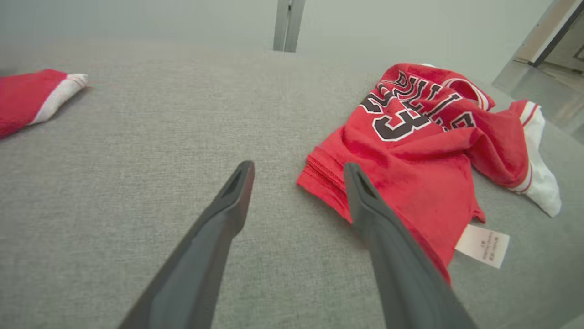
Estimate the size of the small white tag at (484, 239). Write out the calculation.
Physical size ≈ 2.5 cm
Opposite edges: (476, 259), (489, 229)
Apparent size = √((489 - 476)² + (259 - 229)²) = 33 px
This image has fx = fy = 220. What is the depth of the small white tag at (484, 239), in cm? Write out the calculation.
Depth = focal length × physical size / apparent size = 220 × 2.5 / 33 = 16.7 cm
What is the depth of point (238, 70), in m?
0.315
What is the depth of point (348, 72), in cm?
38.4
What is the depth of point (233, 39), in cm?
67.3
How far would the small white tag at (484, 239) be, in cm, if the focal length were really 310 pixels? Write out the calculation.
Depth = focal length × physical size / apparent size = 310 × 2.5 / 33 = 23.5 cm
